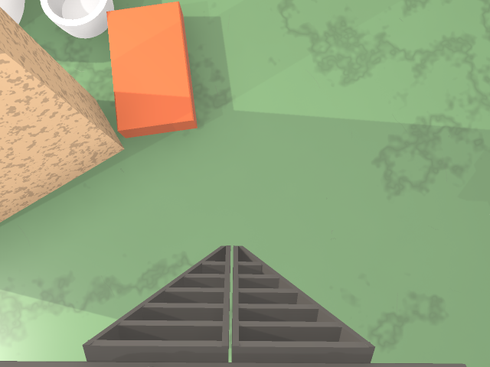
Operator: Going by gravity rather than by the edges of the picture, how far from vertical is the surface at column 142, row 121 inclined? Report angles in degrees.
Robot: 88°.
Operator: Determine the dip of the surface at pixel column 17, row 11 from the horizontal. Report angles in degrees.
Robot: 89°.
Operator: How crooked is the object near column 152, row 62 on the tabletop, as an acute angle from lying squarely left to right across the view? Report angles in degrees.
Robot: 82°.
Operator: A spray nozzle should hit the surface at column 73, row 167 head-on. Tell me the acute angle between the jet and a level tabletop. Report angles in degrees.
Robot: 0°.
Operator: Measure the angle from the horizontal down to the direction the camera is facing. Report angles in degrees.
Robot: 80°.
